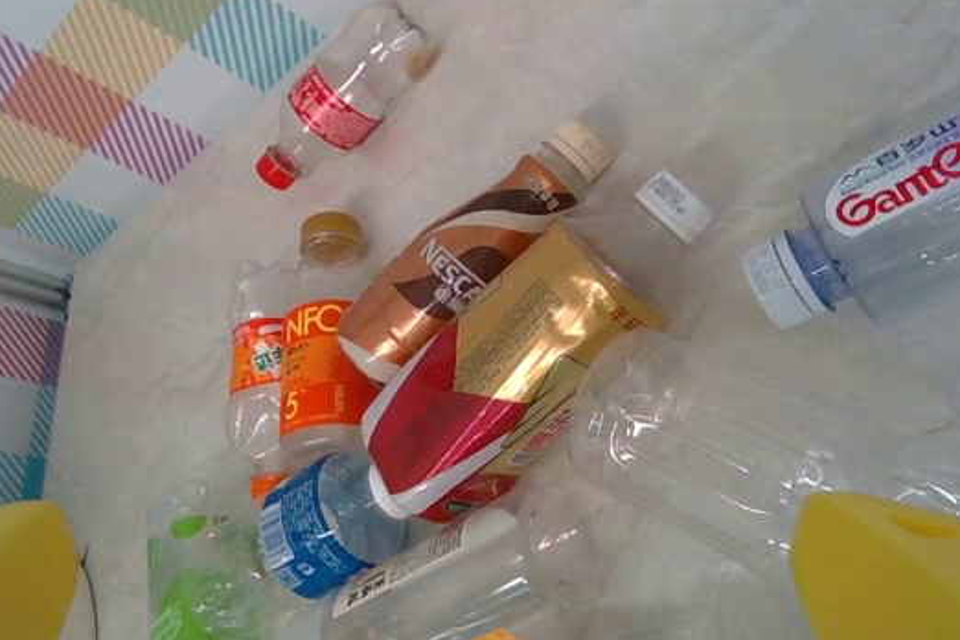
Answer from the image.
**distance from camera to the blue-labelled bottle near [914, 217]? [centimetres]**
About 22.1 centimetres.

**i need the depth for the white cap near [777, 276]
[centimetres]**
That's 25.5 centimetres.

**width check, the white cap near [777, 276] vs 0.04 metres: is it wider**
nope

